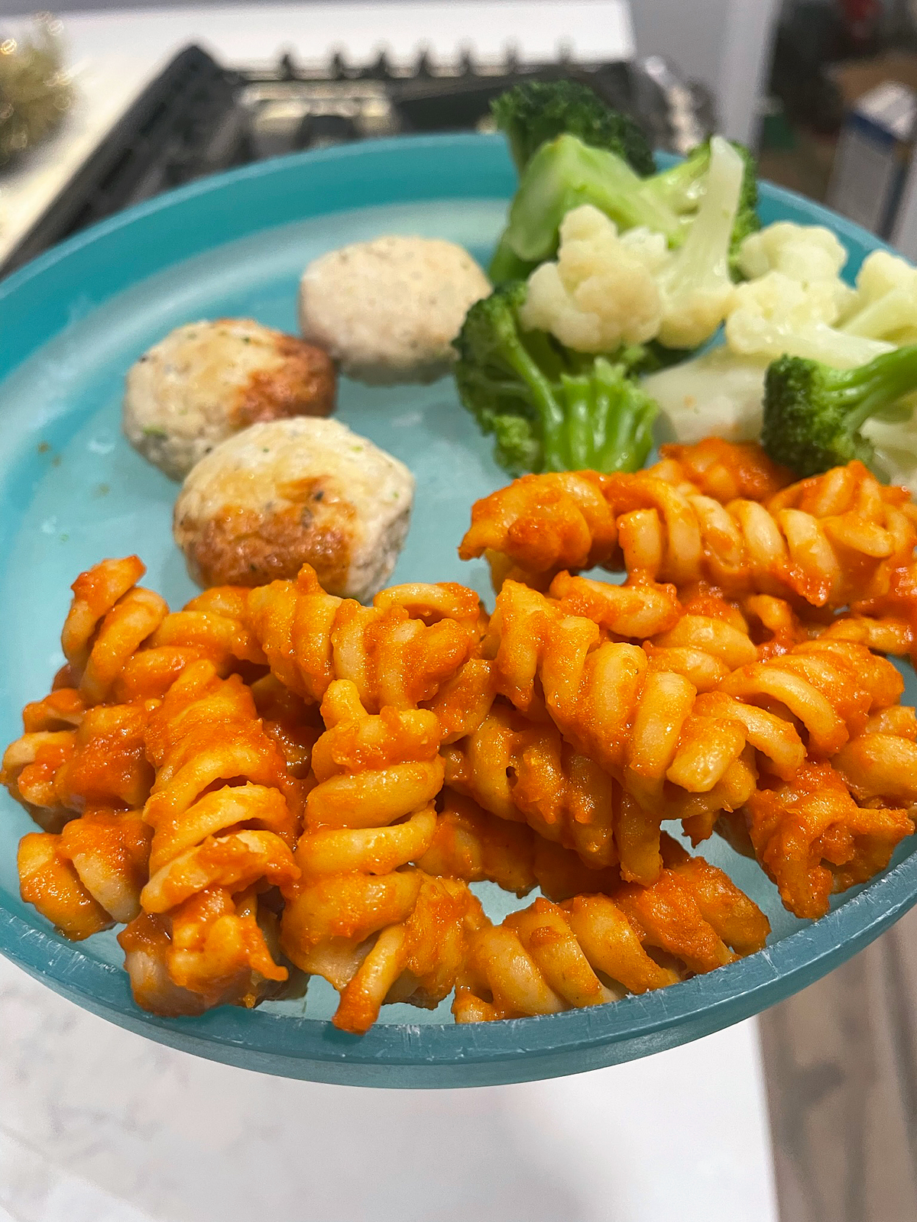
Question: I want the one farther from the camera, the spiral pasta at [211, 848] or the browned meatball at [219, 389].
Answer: I'd go with the browned meatball.

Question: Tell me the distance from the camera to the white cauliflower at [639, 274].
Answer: 24.3 centimetres from the camera.

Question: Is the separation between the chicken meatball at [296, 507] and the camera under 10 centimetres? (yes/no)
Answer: no

